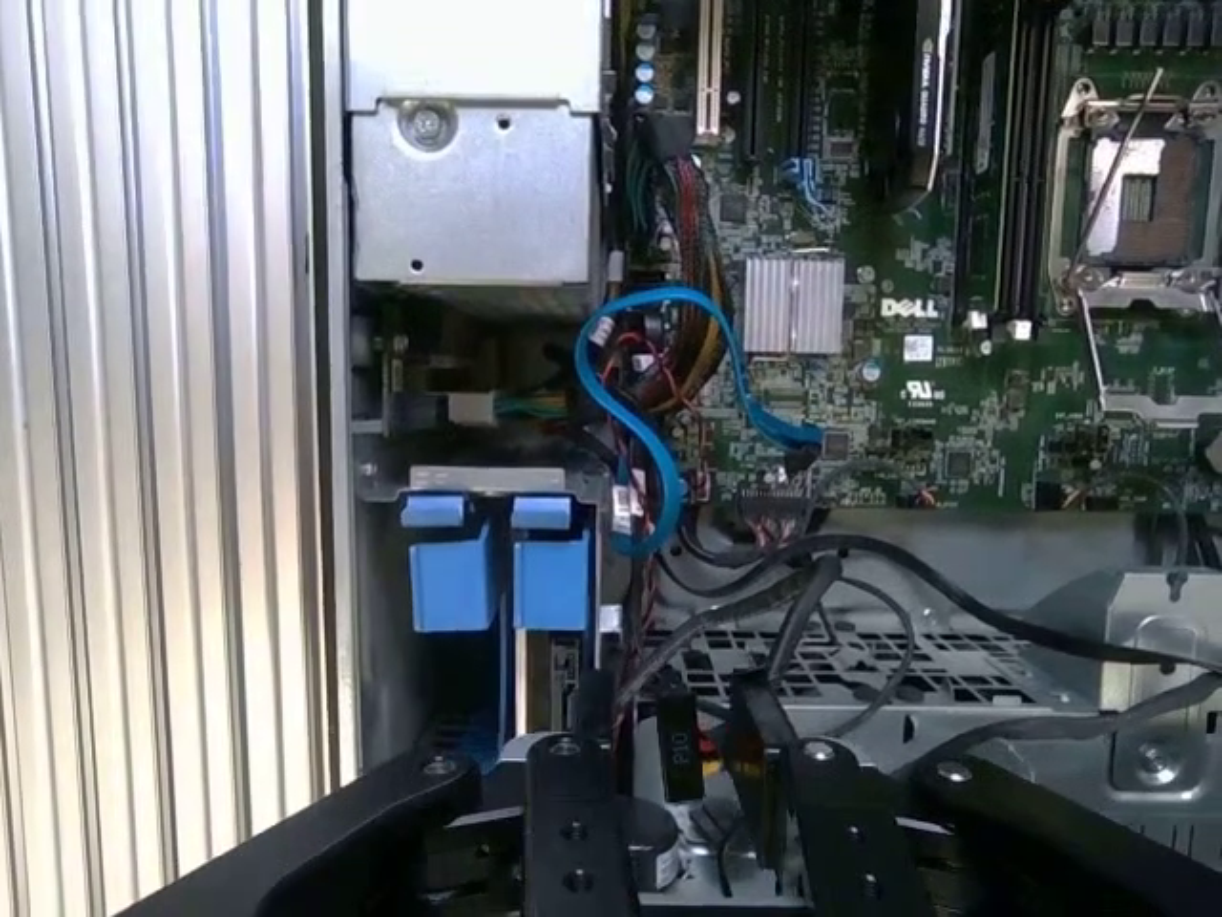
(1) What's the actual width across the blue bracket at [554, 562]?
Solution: Maybe 0.022 metres.
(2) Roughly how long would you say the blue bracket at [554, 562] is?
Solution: Maybe 0.038 metres.
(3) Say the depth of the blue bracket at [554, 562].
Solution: 0.215 metres from the camera.
